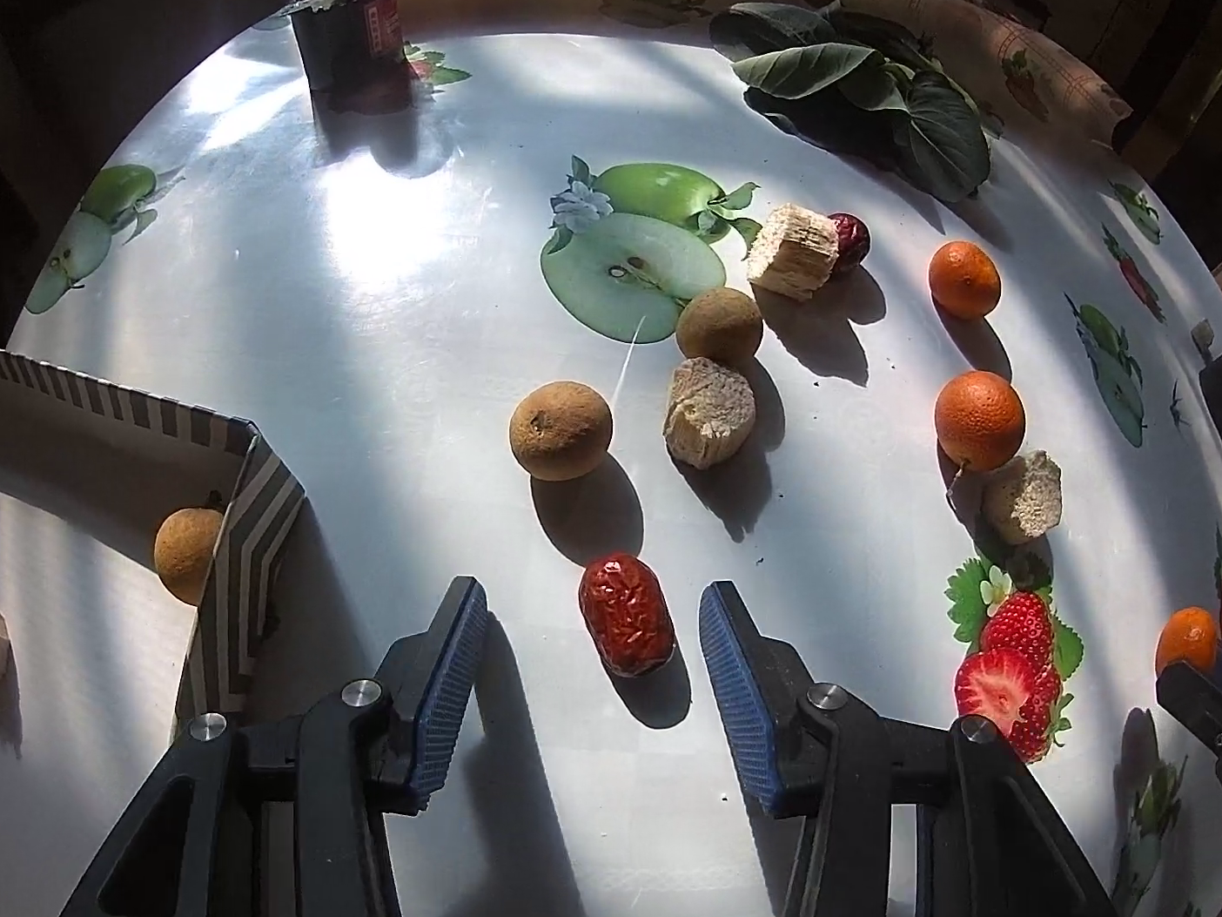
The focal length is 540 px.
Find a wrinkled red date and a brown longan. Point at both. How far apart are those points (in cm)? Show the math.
Wrinkled red date: at (627, 615), depth ≈ 11.3 cm
Brown longan: at (185, 554), depth ≈ 9.7 cm
Difference in the image plane ≈ 10.2 cm
Depth difference = 11.3 - 9.7 = 1.6 cm
Straight-line distance = √(difference in the image plane² + depth difference²) = √(10.2² + 1.6²) = 10.3 cm
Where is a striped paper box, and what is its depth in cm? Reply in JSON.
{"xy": [246, 500], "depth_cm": 9.8}
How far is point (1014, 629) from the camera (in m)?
0.131
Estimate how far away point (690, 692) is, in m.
0.121
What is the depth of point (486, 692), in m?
0.118
